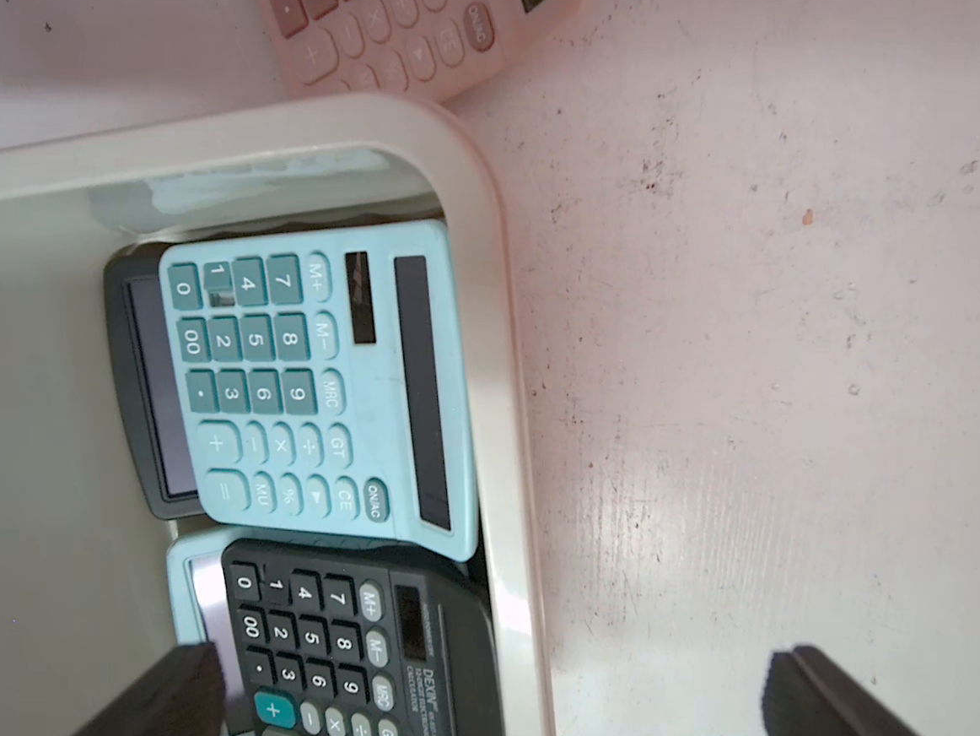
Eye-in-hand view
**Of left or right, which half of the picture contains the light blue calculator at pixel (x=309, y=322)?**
left

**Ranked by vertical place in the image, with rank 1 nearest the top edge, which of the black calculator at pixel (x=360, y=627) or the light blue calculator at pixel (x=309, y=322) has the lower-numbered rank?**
the light blue calculator

